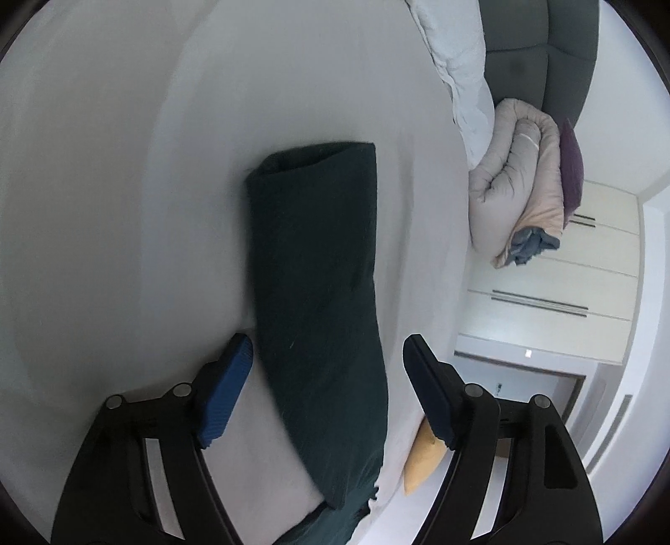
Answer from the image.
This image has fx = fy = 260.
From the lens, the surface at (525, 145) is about 33 inches away.
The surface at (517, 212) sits 35 inches from the camera.
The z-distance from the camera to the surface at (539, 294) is 68 inches.
